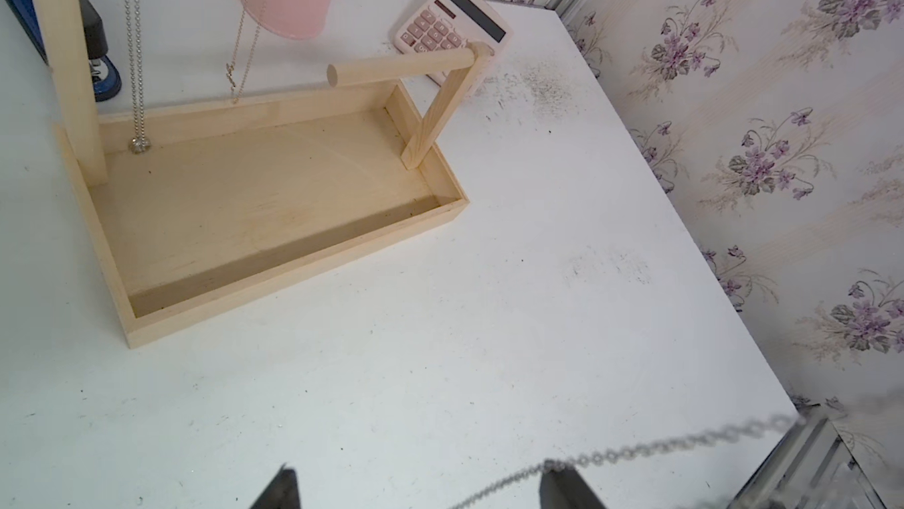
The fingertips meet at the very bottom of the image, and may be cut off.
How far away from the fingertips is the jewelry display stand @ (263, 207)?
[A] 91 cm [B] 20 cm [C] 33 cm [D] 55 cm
[C]
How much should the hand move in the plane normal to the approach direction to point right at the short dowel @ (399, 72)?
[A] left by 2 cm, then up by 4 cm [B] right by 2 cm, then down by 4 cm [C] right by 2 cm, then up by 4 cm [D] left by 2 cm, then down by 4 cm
[A]
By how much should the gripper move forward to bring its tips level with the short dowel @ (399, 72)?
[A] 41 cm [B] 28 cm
[B]
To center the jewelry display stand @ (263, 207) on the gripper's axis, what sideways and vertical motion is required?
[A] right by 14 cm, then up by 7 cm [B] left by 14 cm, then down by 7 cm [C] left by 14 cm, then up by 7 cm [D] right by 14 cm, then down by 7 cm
[B]
